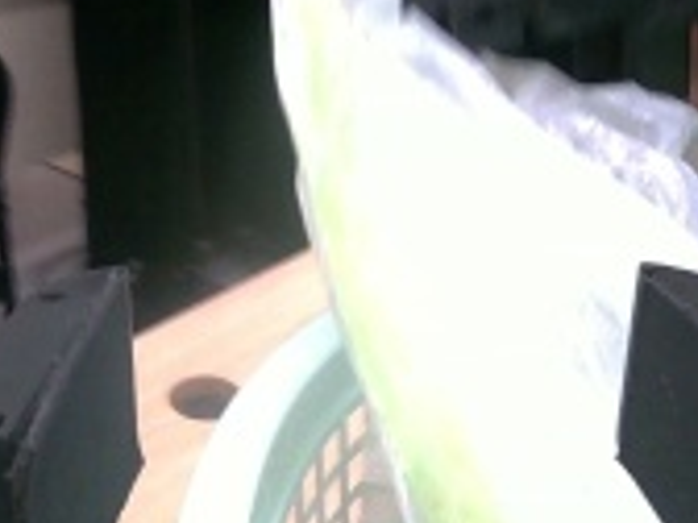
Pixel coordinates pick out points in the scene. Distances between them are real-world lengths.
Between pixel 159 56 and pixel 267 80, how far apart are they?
20.6cm

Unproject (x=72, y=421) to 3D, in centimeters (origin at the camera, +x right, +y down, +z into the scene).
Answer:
(-2.3, 1.3, 7.2)

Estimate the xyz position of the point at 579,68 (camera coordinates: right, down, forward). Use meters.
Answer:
(0.057, -0.048, 0.228)

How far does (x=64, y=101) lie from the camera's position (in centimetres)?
193.8

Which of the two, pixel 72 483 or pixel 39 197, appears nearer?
pixel 72 483

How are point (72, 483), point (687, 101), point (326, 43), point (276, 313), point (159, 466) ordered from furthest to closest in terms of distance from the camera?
point (276, 313)
point (159, 466)
point (687, 101)
point (326, 43)
point (72, 483)

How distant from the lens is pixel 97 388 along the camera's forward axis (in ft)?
0.261

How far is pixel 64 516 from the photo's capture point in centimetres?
7.1

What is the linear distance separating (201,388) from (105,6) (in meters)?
1.087

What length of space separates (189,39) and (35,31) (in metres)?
0.379

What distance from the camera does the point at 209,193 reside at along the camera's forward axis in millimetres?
1884

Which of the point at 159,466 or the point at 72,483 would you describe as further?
the point at 159,466

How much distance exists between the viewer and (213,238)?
6.316 feet

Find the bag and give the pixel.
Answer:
(413, 292)

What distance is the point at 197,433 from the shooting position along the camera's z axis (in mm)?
559

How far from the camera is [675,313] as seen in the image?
0.095 metres

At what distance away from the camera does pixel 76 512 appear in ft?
0.241

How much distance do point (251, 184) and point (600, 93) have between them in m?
1.629
